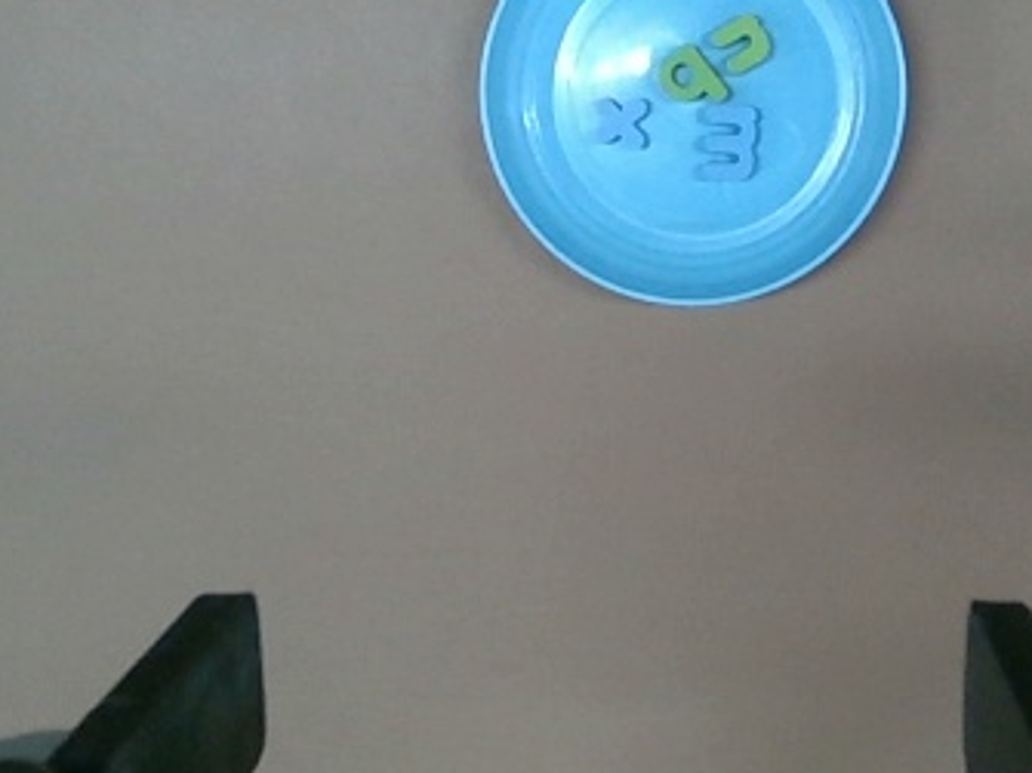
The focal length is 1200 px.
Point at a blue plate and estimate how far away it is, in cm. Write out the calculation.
Pixel: (694, 50)
Opposite edges: (482, 90), (904, 90)
Apparent span = 904 - 482 = 422 px
True span ~ 19.8 cm
Distance from the camera = focal length * true span / apparent span = 1200 * 19.8 / 422 = 56.3 cm
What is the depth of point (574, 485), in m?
0.600
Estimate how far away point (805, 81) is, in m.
0.570
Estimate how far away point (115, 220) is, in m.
0.598
